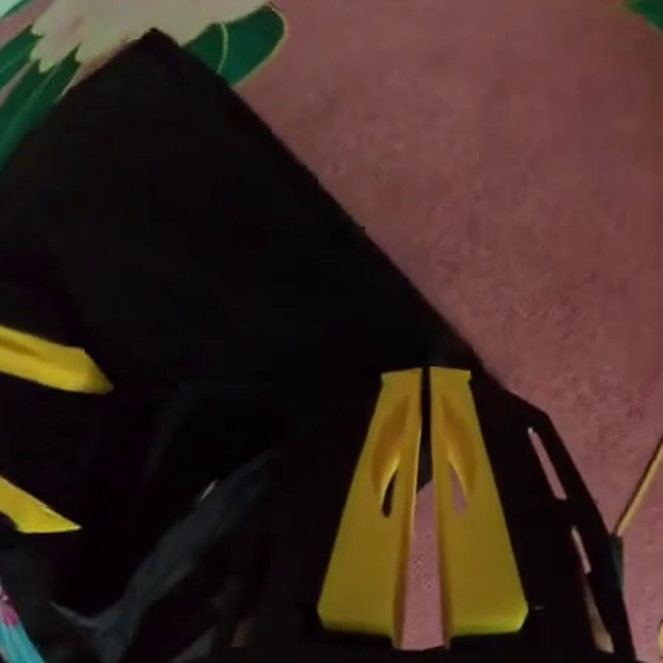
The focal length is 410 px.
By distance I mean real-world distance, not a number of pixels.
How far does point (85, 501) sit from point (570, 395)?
30.7 centimetres

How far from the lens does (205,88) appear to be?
11.32 inches

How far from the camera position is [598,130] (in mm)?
235

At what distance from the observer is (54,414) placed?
244mm

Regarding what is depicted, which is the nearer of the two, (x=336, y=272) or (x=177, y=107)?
(x=336, y=272)

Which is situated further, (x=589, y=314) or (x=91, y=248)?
(x=91, y=248)

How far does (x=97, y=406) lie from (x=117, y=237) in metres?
0.11

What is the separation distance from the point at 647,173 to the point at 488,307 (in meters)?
0.17

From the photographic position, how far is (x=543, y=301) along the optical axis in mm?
217

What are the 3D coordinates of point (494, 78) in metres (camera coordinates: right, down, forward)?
(0.111, -0.192, 0.257)

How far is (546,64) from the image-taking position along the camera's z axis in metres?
0.25

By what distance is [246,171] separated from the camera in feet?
0.85

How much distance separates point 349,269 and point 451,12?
0.25 m

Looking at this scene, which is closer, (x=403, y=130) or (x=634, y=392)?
(x=634, y=392)

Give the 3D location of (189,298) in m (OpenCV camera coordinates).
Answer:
(-0.086, -0.021, 0.244)

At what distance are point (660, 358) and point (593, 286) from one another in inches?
2.49

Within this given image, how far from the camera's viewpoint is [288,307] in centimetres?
23.2

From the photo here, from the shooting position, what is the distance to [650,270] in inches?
8.20

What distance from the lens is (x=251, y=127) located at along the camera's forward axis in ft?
0.88

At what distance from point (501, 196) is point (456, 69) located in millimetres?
116

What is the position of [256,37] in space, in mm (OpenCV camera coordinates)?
(-74, -249, 304)
